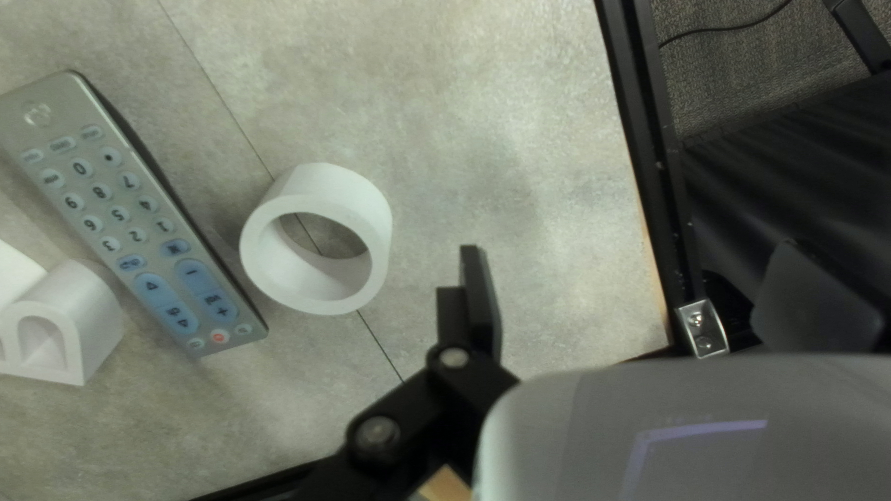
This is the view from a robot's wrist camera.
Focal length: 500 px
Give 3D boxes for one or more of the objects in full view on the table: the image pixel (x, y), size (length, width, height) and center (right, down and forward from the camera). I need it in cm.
white plastic part: [296, 277], [6.3, 6.1, 4.1], [-5.9, -0.8, 24.0] cm

